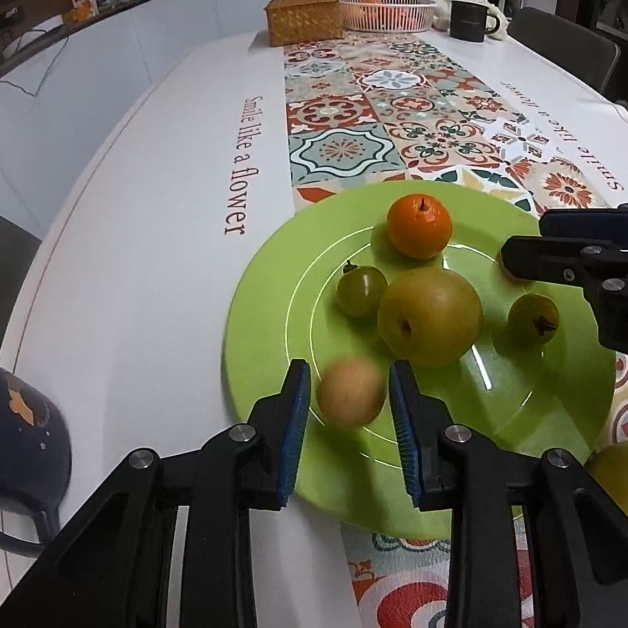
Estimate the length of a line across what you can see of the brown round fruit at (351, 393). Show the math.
Physical size ≈ 3.3 cm
Edge pixels: (351, 354), (351, 430)
Size in the image = 430 − 354 = 76 px
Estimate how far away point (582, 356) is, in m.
0.155
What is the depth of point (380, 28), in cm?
62.2
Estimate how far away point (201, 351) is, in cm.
18.8
